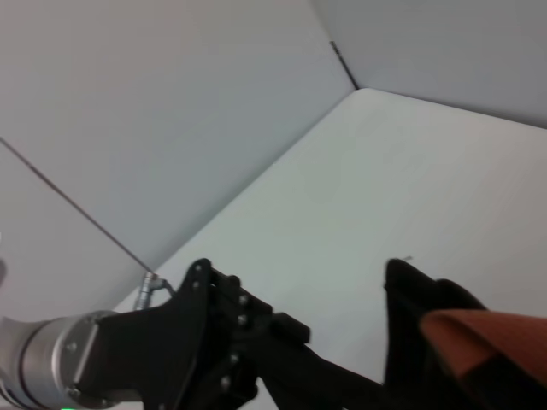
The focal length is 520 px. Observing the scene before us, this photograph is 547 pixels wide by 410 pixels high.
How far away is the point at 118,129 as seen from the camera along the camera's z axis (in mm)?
653

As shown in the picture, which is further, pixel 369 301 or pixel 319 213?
pixel 319 213

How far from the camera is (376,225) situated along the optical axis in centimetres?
53.8

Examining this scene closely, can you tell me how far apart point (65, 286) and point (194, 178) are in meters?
0.22

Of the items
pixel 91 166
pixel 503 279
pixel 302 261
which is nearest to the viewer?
pixel 503 279

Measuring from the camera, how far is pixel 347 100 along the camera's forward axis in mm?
754

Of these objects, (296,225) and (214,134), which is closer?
(296,225)

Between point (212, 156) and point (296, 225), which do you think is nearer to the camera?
point (296, 225)

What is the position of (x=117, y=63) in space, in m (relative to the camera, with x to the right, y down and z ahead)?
(-0.194, -0.171, 0.625)

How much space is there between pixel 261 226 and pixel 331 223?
106mm

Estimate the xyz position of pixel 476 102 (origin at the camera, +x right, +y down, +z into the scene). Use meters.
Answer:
(0.217, -0.115, 0.574)

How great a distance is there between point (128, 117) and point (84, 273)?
0.22 m

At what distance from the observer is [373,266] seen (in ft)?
1.64

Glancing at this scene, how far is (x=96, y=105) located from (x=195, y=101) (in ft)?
0.41

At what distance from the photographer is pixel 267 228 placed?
2.104 ft

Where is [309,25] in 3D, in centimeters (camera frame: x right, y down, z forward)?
(4.2, -24.9, 71.6)

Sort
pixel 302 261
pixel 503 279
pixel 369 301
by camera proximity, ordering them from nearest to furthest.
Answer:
pixel 503 279 < pixel 369 301 < pixel 302 261

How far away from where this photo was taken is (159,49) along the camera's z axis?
25.19 inches

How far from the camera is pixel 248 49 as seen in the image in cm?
68.9

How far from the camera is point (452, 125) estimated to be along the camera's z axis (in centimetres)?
58.4

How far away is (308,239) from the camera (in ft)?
1.91

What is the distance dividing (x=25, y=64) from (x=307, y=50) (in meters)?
0.36

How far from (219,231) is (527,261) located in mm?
396
